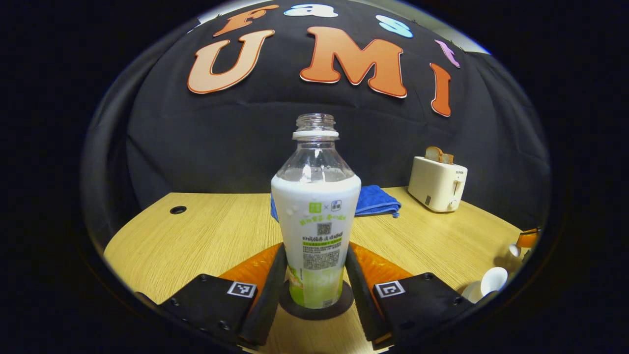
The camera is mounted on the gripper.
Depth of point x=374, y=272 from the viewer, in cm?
about 8.5 cm
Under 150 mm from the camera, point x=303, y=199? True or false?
true
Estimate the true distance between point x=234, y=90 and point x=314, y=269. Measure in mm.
about 481 mm
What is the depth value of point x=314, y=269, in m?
about 0.100 m
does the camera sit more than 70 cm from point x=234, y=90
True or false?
false
